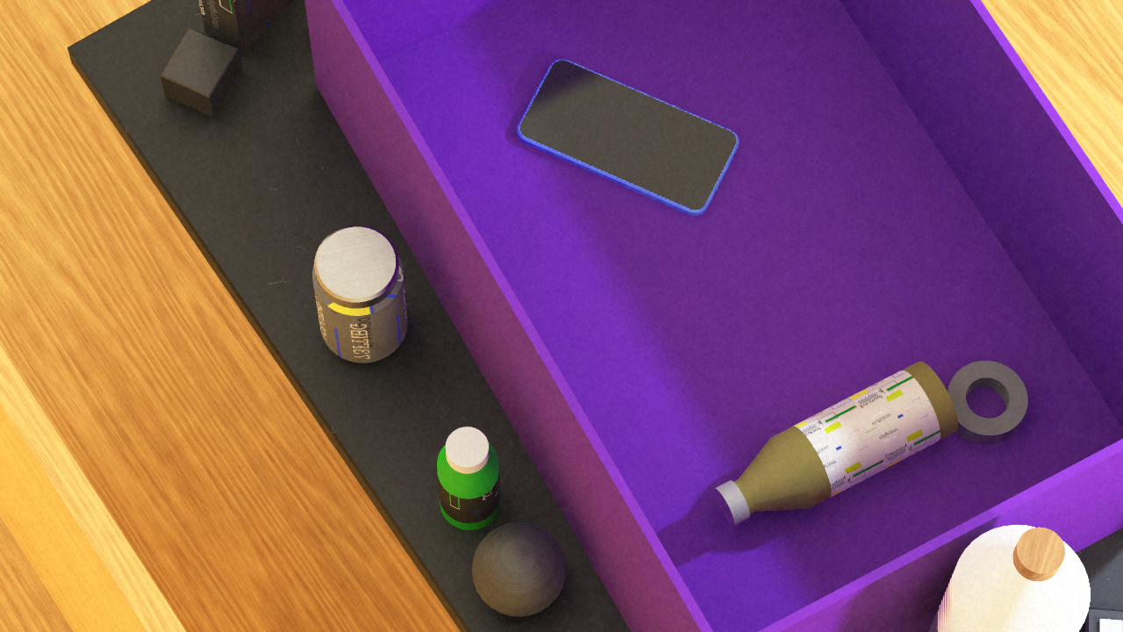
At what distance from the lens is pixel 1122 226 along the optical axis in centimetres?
202.6

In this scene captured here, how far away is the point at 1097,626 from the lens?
212.7 cm

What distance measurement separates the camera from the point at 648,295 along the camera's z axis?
2237 millimetres

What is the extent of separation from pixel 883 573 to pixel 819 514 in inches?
9.72

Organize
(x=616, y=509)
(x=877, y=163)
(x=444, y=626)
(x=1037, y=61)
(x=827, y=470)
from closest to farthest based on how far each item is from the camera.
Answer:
(x=616, y=509), (x=827, y=470), (x=877, y=163), (x=444, y=626), (x=1037, y=61)

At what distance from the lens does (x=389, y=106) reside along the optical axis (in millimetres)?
2069

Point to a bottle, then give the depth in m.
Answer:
(843, 445), 2.130 m

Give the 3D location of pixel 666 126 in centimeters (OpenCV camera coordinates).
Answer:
(8.0, -14.5, 228.4)

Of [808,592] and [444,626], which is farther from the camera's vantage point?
[444,626]

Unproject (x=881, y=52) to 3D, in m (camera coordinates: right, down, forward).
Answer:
(0.247, -0.203, 2.305)

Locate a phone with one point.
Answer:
(628, 137)

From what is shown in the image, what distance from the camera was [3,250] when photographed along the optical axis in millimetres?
2956

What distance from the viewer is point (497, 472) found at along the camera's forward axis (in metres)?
2.099

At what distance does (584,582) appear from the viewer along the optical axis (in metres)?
2.151

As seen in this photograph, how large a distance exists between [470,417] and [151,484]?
0.742 m

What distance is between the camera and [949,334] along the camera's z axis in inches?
87.67

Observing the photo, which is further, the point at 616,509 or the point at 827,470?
the point at 827,470

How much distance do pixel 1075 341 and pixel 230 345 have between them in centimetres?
100.1

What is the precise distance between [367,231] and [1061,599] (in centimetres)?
57.4
